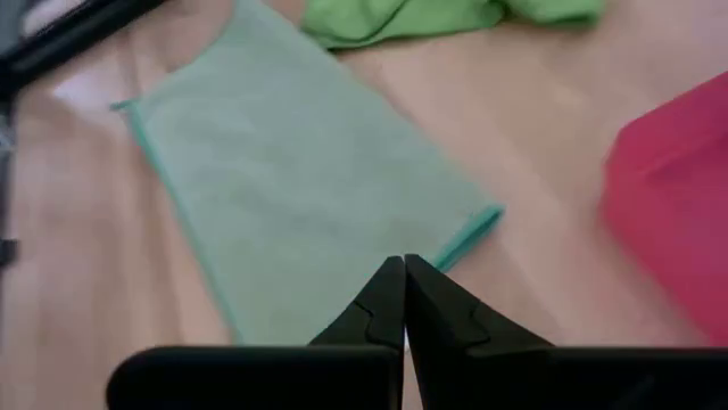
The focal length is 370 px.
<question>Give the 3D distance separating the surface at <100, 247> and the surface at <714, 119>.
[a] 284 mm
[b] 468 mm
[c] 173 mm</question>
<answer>[b] 468 mm</answer>
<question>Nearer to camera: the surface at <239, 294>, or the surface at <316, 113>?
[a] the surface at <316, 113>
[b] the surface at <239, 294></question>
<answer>[b] the surface at <239, 294></answer>
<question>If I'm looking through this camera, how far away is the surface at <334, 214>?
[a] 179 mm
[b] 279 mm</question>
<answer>[b] 279 mm</answer>
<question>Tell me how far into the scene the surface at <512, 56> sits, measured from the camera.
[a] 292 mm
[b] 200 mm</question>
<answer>[a] 292 mm</answer>
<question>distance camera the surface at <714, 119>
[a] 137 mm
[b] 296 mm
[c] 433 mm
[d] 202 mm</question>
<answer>[d] 202 mm</answer>
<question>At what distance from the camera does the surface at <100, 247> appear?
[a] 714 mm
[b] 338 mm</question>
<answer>[b] 338 mm</answer>
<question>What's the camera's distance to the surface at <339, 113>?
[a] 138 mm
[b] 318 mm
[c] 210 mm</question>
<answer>[b] 318 mm</answer>
